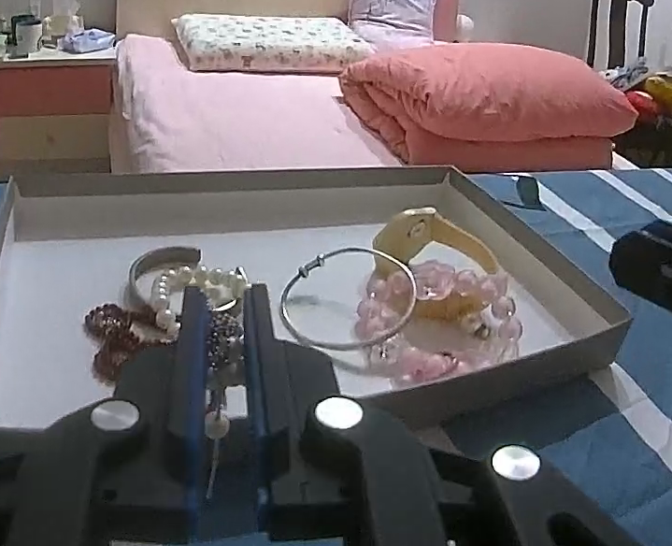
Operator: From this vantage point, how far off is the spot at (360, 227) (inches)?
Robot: around 16.1in
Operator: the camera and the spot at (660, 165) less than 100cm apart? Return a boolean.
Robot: false
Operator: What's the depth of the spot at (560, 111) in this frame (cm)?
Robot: around 132.5cm
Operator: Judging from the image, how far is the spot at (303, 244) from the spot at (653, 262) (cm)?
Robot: around 25.0cm
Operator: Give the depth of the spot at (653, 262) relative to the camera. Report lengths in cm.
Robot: around 16.0cm
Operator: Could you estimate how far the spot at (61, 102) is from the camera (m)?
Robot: around 1.698m
